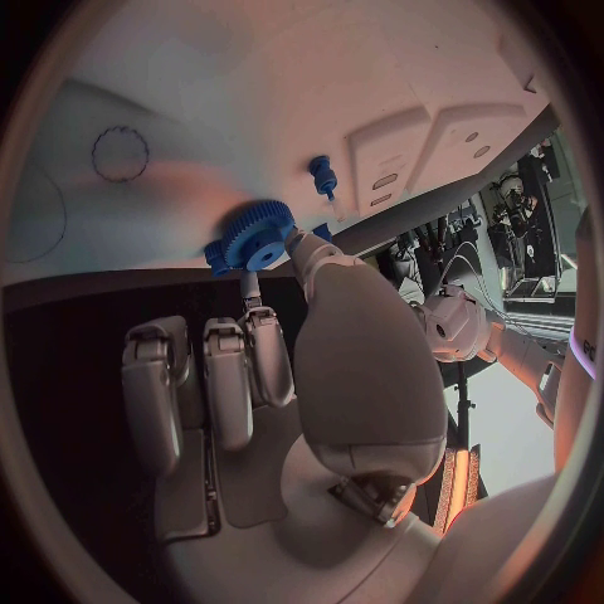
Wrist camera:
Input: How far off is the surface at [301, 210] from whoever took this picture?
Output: About 14.5 centimeters.
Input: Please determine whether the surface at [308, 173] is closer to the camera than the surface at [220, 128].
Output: nope
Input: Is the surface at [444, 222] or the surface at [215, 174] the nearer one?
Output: Closer: the surface at [215, 174]
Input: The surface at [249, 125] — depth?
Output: I'd estimate 5.3 centimeters.
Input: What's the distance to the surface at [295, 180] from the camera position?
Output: The surface at [295, 180] sits about 10.2 centimeters away.
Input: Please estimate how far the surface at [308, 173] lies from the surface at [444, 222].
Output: 70.8 centimeters
